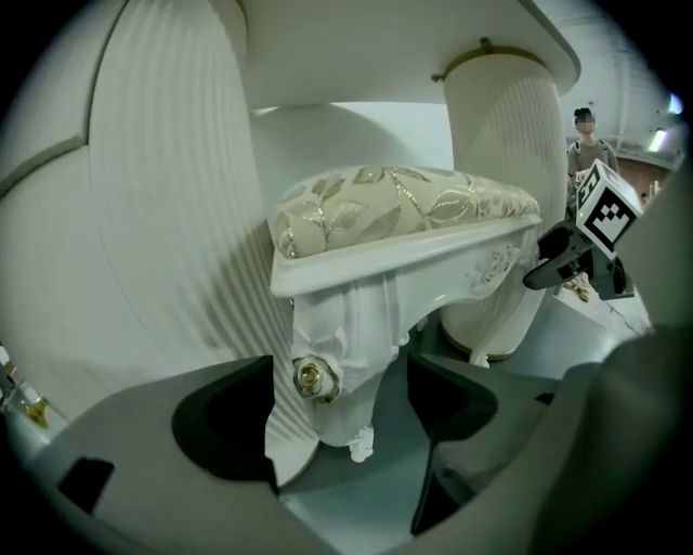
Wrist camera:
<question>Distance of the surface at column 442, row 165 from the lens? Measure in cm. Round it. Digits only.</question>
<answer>53</answer>
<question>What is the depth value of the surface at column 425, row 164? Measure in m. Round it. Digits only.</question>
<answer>0.51</answer>
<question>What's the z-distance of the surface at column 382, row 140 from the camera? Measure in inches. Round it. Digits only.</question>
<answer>17</answer>
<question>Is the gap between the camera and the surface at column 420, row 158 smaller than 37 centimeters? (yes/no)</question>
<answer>No.</answer>
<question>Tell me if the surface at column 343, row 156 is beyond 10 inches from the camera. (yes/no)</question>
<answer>Yes.</answer>
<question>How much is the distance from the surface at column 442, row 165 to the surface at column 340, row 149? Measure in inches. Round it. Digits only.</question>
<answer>17</answer>
